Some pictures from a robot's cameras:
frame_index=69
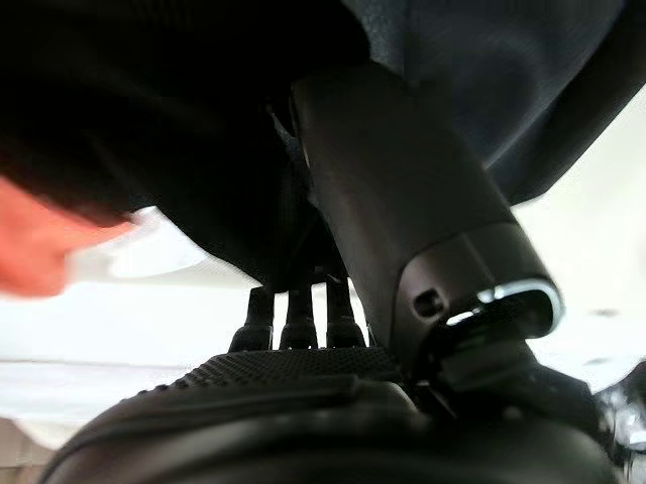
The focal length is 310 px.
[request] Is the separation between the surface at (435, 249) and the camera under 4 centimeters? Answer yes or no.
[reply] no
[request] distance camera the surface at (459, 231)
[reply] It's about 5.5 centimeters away.
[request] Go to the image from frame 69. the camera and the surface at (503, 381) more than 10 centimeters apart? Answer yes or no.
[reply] no
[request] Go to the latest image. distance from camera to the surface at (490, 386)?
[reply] Estimated at 4.9 centimeters.
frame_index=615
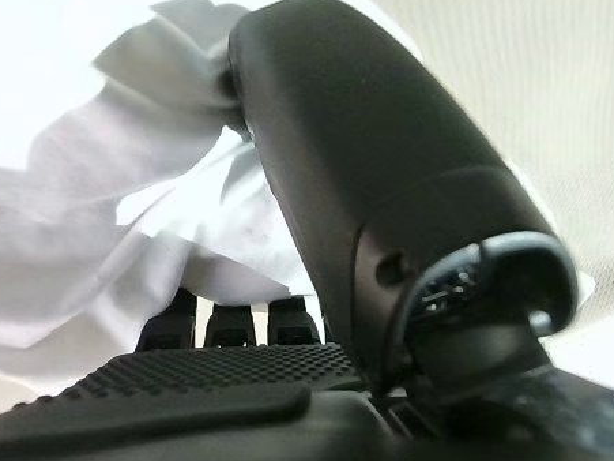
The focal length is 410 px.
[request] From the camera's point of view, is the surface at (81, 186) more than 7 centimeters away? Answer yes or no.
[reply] yes
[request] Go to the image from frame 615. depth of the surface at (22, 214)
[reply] Roughly 12.7 centimeters.
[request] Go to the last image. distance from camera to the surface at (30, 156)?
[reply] It's roughly 12.0 centimeters from the lens.
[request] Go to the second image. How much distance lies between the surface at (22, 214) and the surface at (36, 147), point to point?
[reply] Roughly 2.4 centimeters.
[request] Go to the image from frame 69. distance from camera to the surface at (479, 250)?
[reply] The surface at (479, 250) sits about 5.3 centimeters away.
